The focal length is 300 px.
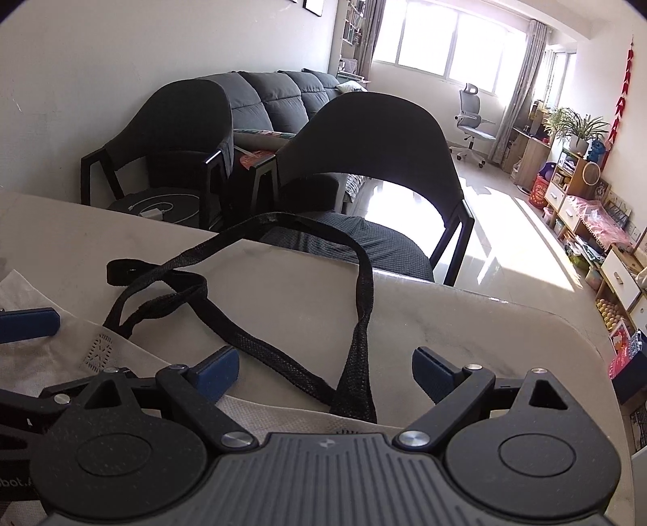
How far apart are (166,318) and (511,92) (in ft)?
16.452

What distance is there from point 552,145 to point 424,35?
2.397 metres

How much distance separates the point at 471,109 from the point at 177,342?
181.49 inches

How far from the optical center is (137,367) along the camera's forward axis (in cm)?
13.3

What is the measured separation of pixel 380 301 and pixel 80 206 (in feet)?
1.166

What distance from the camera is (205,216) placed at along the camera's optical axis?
2.352ft

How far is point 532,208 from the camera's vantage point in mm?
2681

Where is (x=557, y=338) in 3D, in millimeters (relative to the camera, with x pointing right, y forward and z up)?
(195, 196, -50)

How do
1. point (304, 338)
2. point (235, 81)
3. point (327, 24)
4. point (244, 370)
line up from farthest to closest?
point (327, 24)
point (235, 81)
point (304, 338)
point (244, 370)

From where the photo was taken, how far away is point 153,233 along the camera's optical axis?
24.1 centimetres

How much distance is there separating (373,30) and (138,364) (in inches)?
189.53

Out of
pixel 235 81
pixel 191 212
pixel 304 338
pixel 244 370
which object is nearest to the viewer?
pixel 244 370

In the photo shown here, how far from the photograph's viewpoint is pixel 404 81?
145.79 inches

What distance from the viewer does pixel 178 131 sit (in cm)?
83.0

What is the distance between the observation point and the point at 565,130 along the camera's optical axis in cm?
207.7

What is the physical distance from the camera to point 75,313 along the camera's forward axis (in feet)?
0.526

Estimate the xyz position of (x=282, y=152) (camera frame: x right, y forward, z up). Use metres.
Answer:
(-0.112, 0.729, 0.327)

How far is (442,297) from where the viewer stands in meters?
0.220

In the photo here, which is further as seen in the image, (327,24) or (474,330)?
(327,24)

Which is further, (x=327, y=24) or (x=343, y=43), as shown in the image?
(x=343, y=43)

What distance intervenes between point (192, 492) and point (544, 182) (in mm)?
3698

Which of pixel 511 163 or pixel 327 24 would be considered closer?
pixel 327 24

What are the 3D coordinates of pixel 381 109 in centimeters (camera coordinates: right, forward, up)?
(15.1, 71.6, 46.1)
